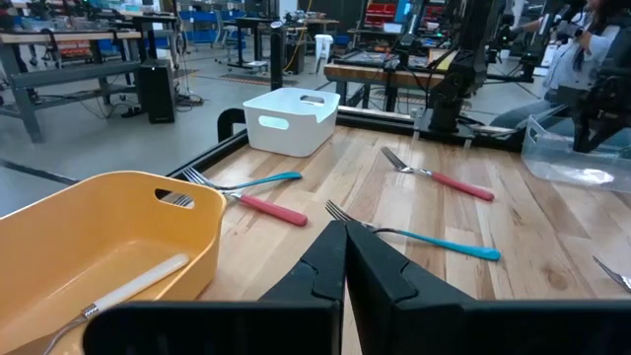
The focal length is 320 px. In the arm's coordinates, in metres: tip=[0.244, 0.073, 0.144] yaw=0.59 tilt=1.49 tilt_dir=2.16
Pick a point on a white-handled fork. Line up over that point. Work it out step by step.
White-handled fork: at (124, 290)
Spot straight below the gripper: below the picture
Offset right in the picture ≈ -0.169 m
Offset up in the picture ≈ 0.116 m
Picture right, in the arm's axes = (cos(yaw), sin(yaw)) = (cos(0.59), sin(0.59)) = (0.831, 0.556)
Picture up, in the arm's axes = (-sin(yaw), cos(yaw)) = (-0.556, 0.831)
Move = offset right × picture right + offset up × picture up = -0.169 × (0.831, 0.556) + 0.116 × (-0.556, 0.831) = (-0.205, 0.002) m
Goal = tip + move = (0.244, 0.073) + (-0.205, 0.002) = (0.039, 0.075) m
Distance to move = √((-0.205)² + 0.002²) = 0.205 m
Lined up before the move (within 0.02 m)? 0.205 ≥ 0.02, so no
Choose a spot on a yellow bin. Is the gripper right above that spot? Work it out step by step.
Yellow bin: at (99, 237)
Spot straight below the gripper: below the picture
Offset right in the picture ≈ -0.216 m
Offset up in the picture ≈ 0.163 m
Picture right, in the arm's axes = (cos(yaw), sin(yaw)) = (cos(0.59), sin(0.59)) = (0.831, 0.556)
Picture up, in the arm's axes = (-sin(yaw), cos(yaw)) = (-0.556, 0.831)
Move = offset right × picture right + offset up × picture up = -0.216 × (0.831, 0.556) + 0.163 × (-0.556, 0.831) = (-0.270, 0.015) m
Goal = tip + move = (0.244, 0.073) + (-0.270, 0.015) = (-0.026, 0.088) m
Distance to move = √((-0.270)² + 0.015²) = 0.270 m
Lined up (within 0.02 m)? 0.270 ≥ 0.02, so no
